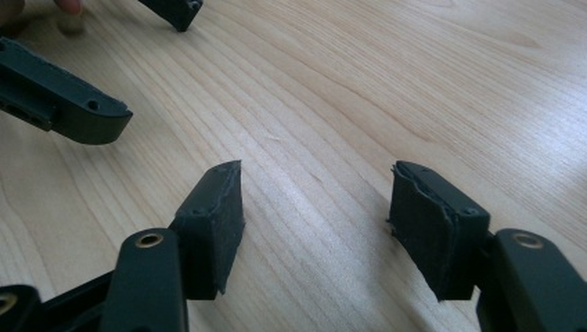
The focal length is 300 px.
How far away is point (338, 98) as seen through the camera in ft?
0.452

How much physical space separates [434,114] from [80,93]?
13.6 cm

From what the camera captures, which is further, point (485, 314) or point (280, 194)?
point (280, 194)

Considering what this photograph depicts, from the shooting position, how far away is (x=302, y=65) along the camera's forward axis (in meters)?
0.149

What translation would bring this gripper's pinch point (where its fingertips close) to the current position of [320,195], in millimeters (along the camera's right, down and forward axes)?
(2, 5, 0)

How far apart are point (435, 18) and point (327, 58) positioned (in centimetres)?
7.2

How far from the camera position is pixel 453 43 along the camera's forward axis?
158 millimetres

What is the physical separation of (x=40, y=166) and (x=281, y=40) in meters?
0.123

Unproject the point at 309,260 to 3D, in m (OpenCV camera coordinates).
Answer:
(0.006, 0.032, 0.101)

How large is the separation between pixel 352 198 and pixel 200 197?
2.41 inches

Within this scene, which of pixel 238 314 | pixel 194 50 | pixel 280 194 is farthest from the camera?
pixel 194 50

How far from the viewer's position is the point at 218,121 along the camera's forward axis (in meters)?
0.131

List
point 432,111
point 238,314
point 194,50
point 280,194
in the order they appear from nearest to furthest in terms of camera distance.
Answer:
point 238,314, point 280,194, point 432,111, point 194,50

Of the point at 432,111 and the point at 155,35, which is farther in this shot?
the point at 155,35

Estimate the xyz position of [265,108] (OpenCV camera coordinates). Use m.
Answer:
(-0.012, -0.026, 0.135)

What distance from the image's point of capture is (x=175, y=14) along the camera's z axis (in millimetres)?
155

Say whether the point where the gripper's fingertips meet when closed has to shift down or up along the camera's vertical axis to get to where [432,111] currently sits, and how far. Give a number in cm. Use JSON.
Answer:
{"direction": "up", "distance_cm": 3.1}

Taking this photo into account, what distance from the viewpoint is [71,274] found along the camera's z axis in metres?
0.098

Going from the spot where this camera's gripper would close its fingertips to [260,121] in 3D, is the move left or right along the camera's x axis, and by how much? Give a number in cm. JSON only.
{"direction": "left", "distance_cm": 2.3}

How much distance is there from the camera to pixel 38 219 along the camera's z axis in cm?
10.8

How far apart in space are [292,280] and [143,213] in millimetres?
59

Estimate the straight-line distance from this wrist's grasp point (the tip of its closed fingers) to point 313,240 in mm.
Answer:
21

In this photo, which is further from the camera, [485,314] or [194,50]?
[194,50]

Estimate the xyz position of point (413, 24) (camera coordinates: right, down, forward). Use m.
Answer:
(0.067, -0.079, 0.167)

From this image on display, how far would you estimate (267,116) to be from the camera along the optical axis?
0.132 meters

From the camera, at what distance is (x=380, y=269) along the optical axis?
0.099m
